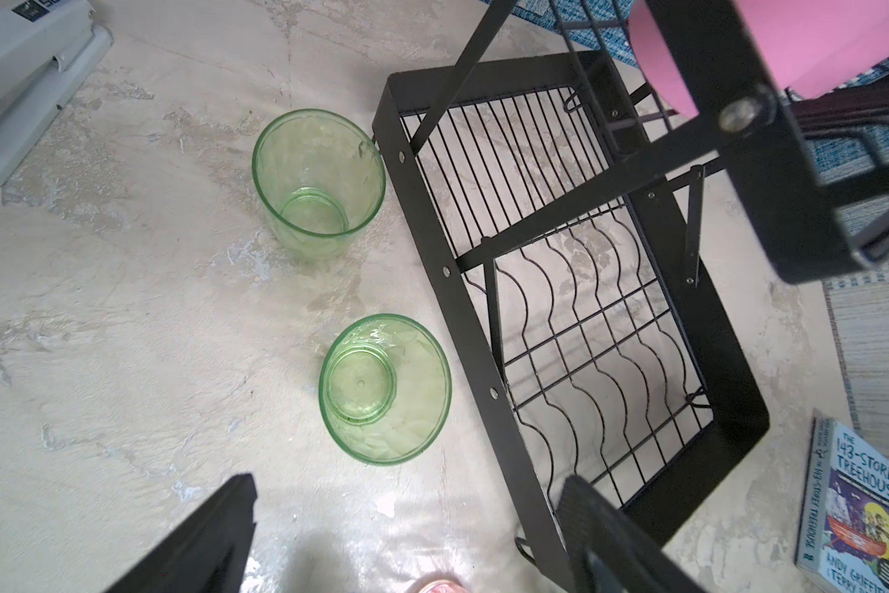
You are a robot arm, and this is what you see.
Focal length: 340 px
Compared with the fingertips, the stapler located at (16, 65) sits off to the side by 252 millimetres to the left.
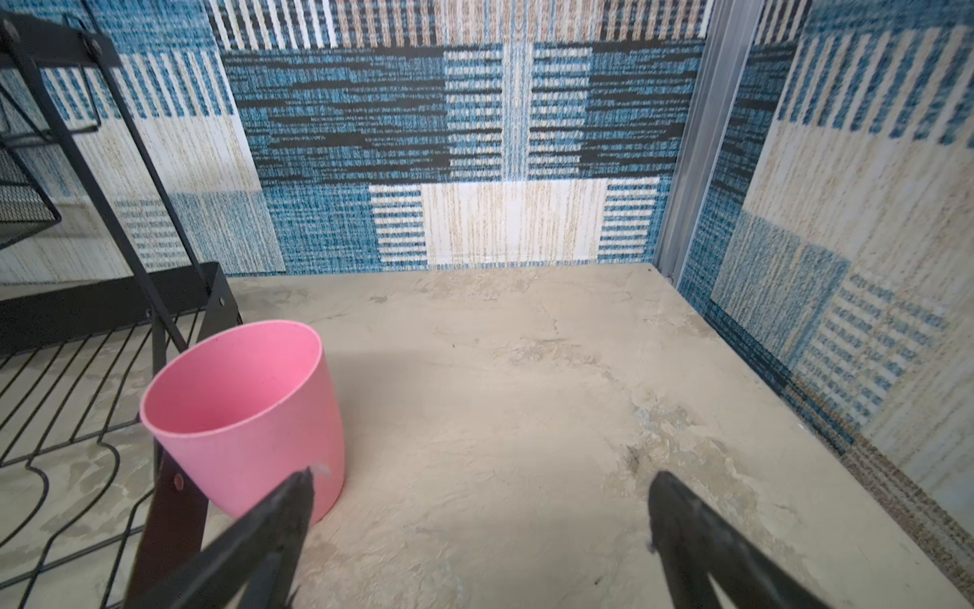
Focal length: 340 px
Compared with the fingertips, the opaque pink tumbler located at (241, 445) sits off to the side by 113 millimetres to the left.
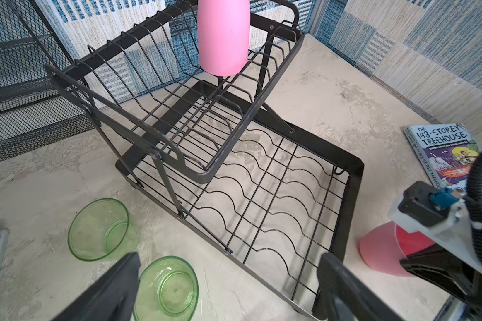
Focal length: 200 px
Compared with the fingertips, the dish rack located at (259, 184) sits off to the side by 63 millimetres to the right.
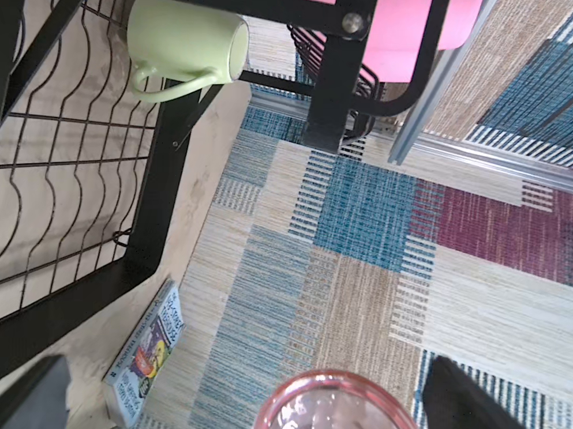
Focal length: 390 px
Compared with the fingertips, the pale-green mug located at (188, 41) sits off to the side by 57 millimetres to the left.
